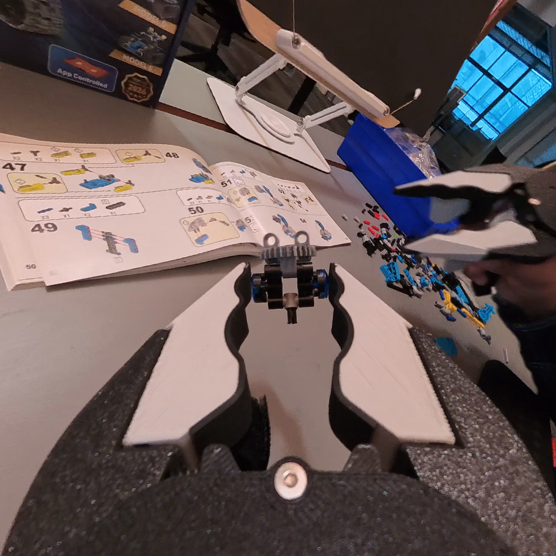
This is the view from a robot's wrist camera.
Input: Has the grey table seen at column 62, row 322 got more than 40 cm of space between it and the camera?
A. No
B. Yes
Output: A
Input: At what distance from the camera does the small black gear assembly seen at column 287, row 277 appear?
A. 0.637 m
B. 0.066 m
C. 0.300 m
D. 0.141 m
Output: D
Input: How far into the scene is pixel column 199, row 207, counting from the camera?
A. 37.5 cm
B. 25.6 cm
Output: B
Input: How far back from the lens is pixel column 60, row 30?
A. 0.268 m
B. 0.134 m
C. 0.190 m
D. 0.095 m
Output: A
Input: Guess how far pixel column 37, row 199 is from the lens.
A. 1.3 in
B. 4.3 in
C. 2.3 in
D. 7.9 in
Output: D
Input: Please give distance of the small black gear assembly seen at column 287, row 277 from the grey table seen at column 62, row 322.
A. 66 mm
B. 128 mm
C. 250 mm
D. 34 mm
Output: B
